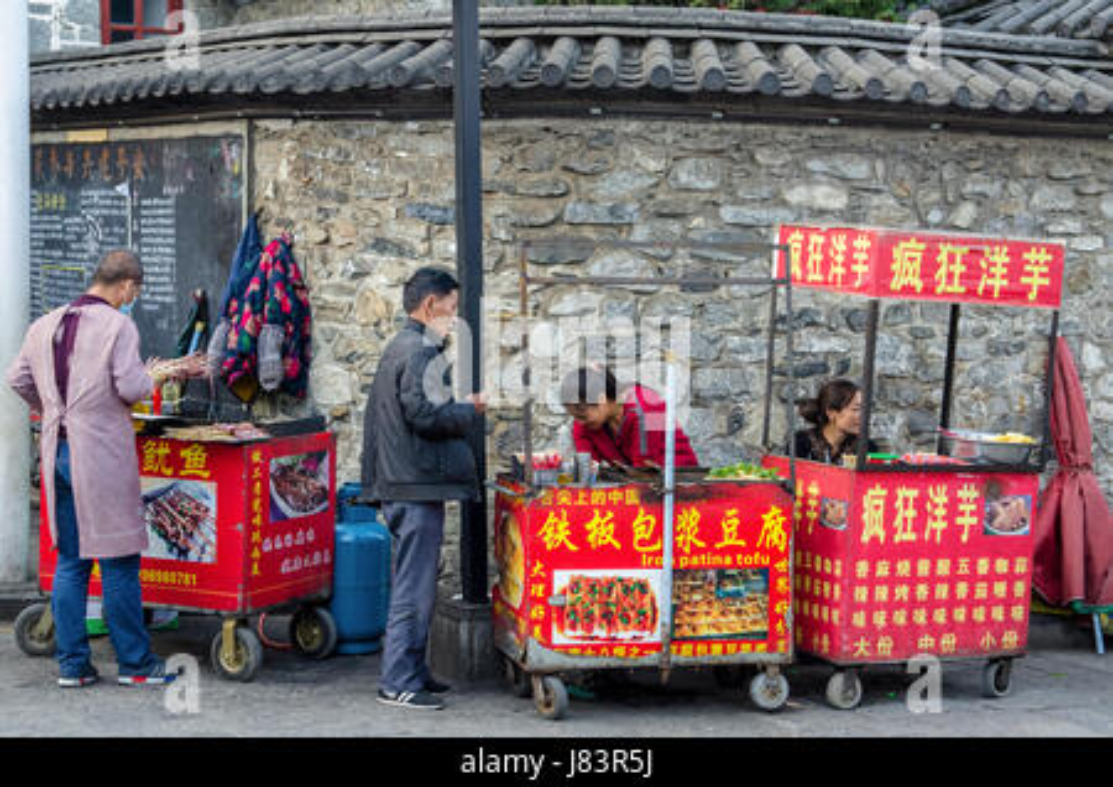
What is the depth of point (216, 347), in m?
9.289
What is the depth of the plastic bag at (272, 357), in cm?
902.3
